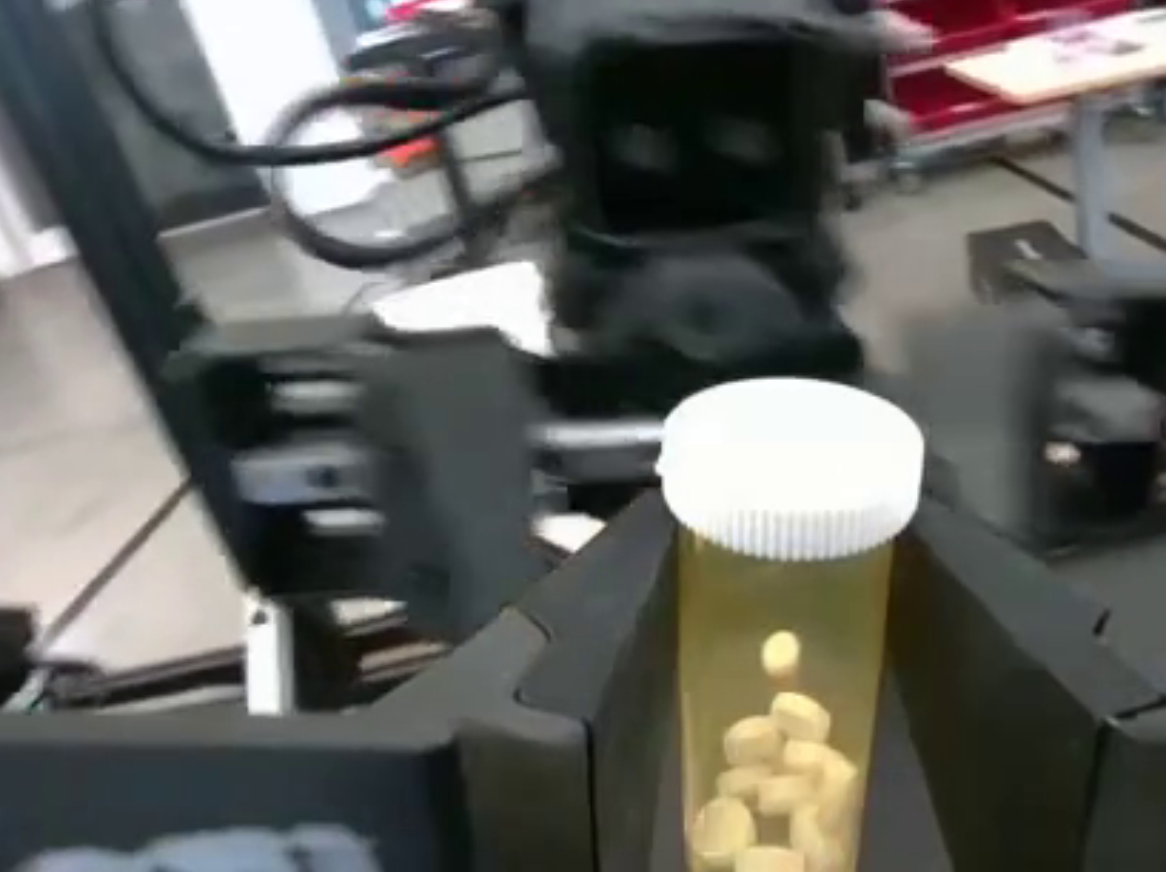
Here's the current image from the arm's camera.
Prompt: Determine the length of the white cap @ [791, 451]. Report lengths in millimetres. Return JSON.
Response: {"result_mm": 27}

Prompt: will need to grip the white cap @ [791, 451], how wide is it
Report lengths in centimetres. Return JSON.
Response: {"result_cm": 1.9}

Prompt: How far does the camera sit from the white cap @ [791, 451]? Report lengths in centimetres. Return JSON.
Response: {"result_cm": 9.3}

